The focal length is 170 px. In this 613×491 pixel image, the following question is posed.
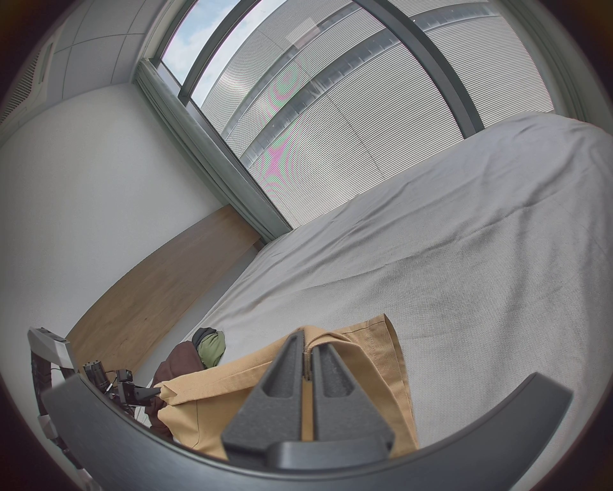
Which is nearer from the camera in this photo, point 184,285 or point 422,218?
point 422,218

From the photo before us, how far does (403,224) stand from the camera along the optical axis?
361mm

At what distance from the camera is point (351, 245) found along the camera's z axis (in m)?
0.44

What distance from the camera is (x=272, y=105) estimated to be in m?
0.87

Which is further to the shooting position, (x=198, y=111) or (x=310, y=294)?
(x=198, y=111)

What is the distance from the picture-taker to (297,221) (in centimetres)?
129.1

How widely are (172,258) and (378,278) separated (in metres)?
1.09

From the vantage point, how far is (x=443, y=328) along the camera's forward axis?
0.14 m

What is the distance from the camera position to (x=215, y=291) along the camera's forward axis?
37.42 inches

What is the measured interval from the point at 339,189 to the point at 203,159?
106.2 cm

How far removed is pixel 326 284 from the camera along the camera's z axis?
369mm

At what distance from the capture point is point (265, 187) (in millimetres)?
1220

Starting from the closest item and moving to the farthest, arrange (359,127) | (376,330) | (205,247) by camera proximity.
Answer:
(376,330) → (359,127) → (205,247)

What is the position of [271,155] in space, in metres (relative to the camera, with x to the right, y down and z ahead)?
(-0.237, -0.634, 1.060)

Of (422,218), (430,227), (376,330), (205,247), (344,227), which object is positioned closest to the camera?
(376,330)

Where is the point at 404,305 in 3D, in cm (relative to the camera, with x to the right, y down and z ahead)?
(13.6, 8.1, 20.1)

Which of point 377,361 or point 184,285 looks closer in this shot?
point 377,361

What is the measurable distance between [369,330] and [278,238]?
1203 mm

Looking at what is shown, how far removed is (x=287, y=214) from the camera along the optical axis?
50.65 inches

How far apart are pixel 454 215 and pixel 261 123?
3.992 feet

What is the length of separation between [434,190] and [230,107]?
1.42 meters

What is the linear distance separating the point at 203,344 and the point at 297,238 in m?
0.66

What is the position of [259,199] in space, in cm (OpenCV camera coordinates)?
(-34.9, -34.4, 119.1)
